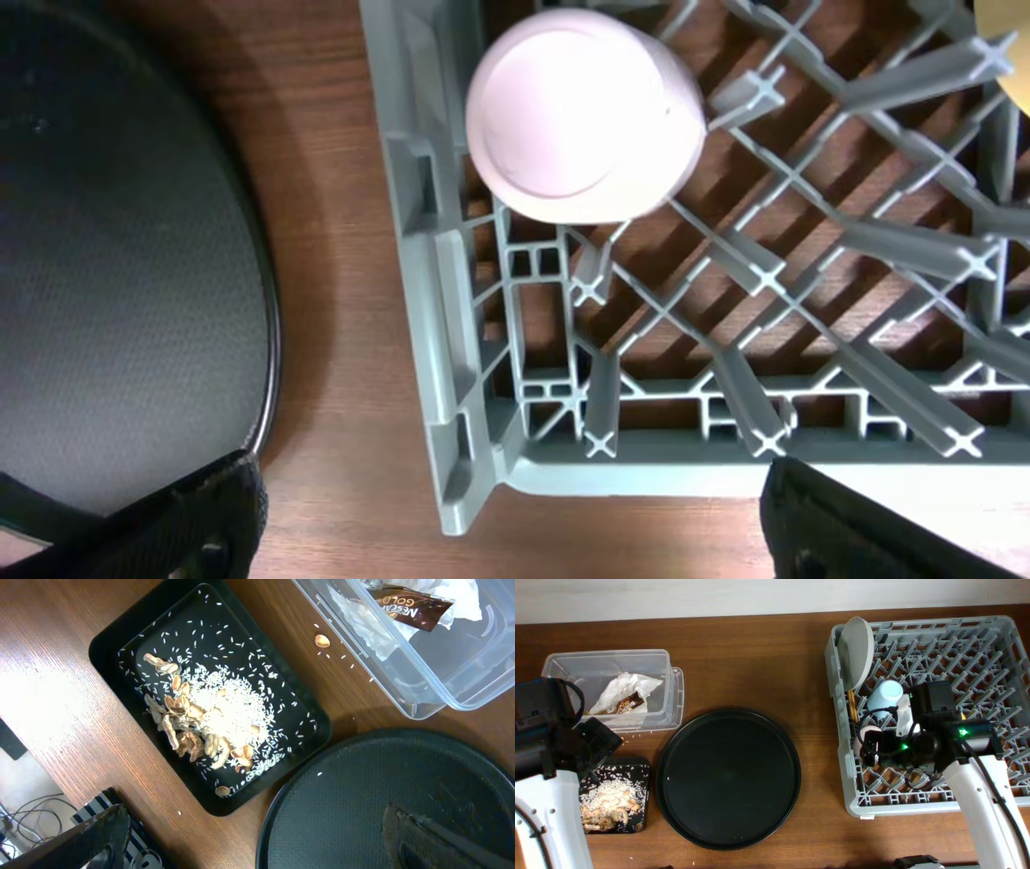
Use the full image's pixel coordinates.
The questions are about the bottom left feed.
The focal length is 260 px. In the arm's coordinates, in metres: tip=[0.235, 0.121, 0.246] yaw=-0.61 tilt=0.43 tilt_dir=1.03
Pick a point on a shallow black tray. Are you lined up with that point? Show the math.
Shallow black tray: pixel (113, 635)
Going straight down, the gripper lands at: (263, 744)
Offset right in the picture ≈ -0.191 m
Offset up in the picture ≈ 0.137 m
Picture right, in the arm's axes = (cos(yaw), sin(yaw)) = (cos(-0.61), sin(-0.61)) = (0.820, -0.573)
Picture up, in the arm's axes = (-sin(yaw), cos(yaw)) = (0.573, 0.820)
Move = offset right × picture right + offset up × picture up = -0.191 × (0.820, -0.573) + 0.137 × (0.573, 0.820) = (-0.078, 0.222) m
New position = tip + move = (0.235, 0.121) + (-0.078, 0.222) = (0.157, 0.343) m
Length of the move = √((-0.078)² + 0.222²) = 0.235 m
Lined up (within 0.02 m)? 0.235 ≥ 0.02, so no
